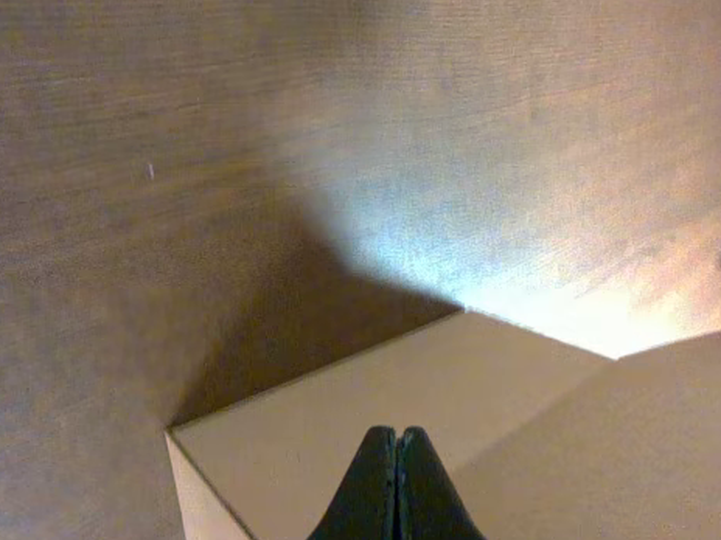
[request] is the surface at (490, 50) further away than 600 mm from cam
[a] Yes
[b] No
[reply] [b]
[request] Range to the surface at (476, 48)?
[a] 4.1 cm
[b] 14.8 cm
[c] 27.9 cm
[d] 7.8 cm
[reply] [c]
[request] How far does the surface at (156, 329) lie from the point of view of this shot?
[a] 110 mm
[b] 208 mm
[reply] [b]
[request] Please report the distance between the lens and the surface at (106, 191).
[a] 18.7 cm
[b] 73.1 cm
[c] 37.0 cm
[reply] [a]
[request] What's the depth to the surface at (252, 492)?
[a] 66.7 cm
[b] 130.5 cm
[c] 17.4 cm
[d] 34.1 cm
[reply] [c]
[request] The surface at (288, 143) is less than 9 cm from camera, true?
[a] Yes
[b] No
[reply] [b]
